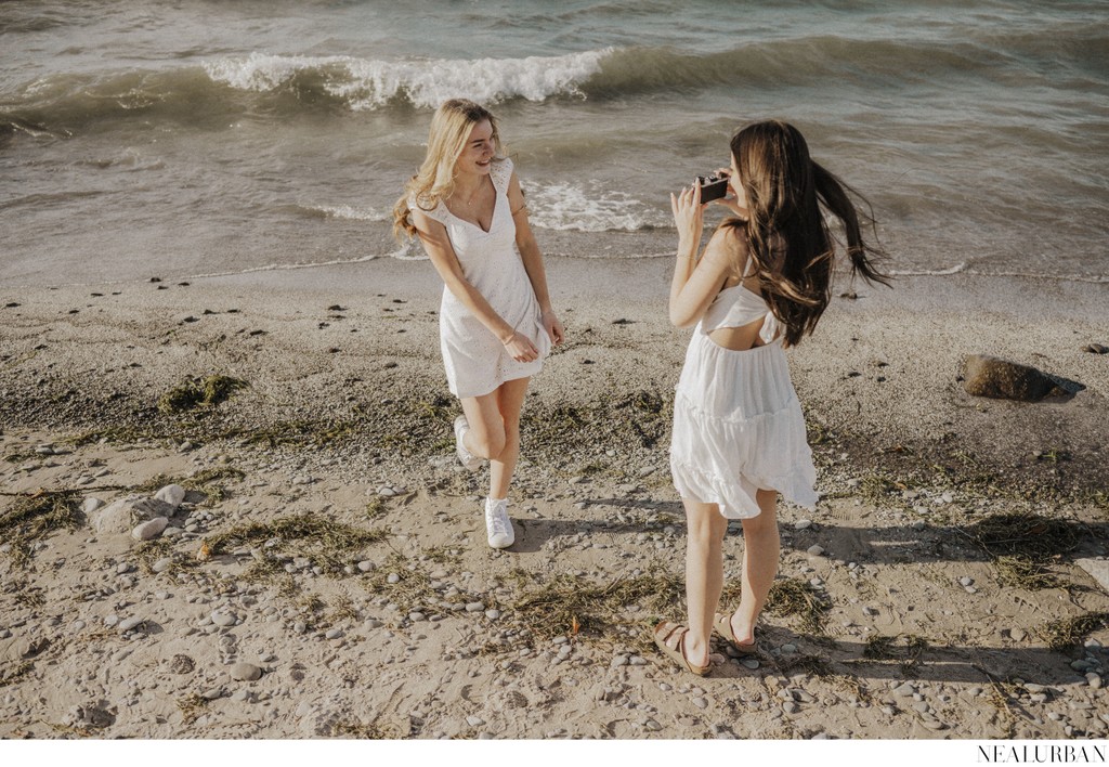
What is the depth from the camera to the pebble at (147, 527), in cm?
414.5
